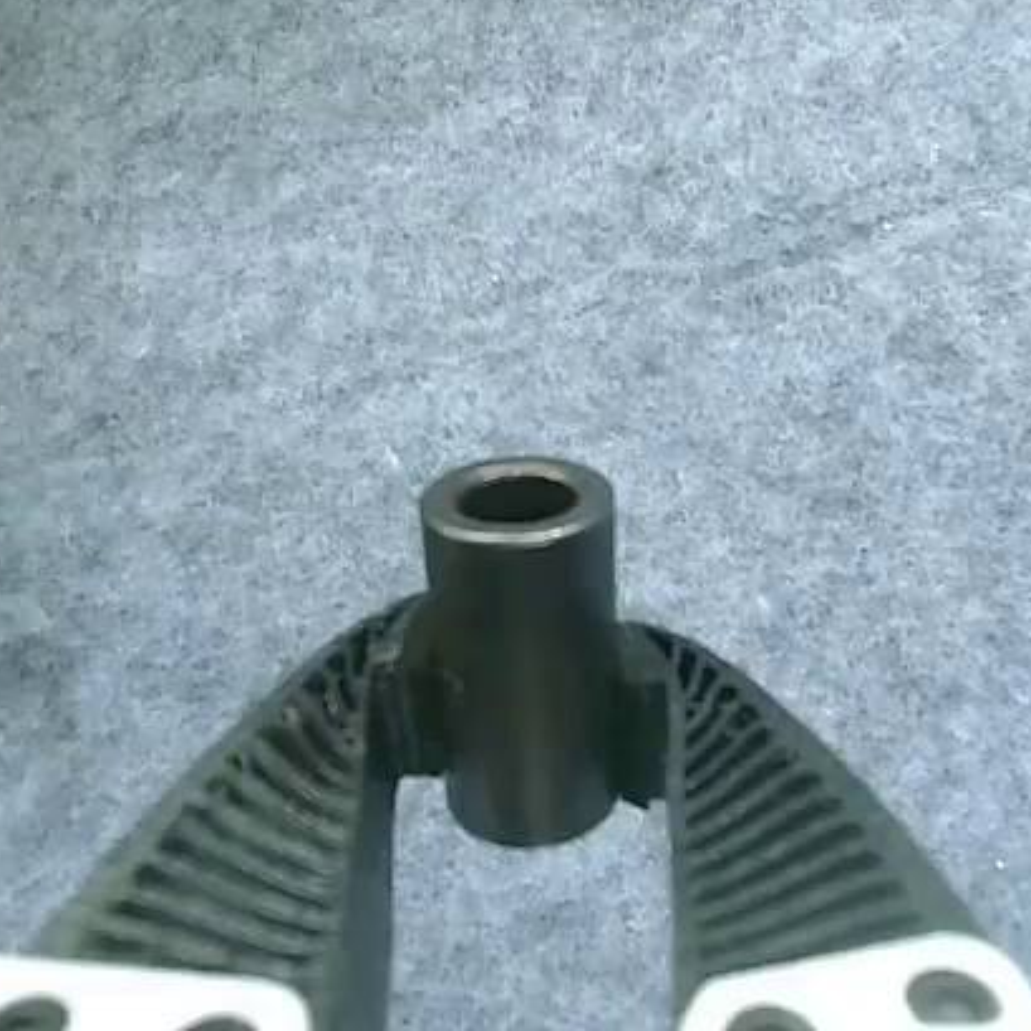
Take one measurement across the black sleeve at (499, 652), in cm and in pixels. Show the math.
Real size ~ 2.0 cm
Edge pixels: (404, 652), (618, 652)
Size in pixels = 618 - 404 = 214 px
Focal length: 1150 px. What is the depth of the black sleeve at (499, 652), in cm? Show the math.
Depth = focal length * real size / size in pixels = 1150 * 2.0 / 214 = 10.7 cm
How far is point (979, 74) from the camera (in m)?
0.193
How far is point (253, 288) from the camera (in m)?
0.198
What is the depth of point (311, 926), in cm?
8.0
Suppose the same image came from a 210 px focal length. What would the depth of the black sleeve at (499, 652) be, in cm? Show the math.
Depth = focal length * real size / size in pixels = 210 * 2.0 / 214 = 2.0 cm
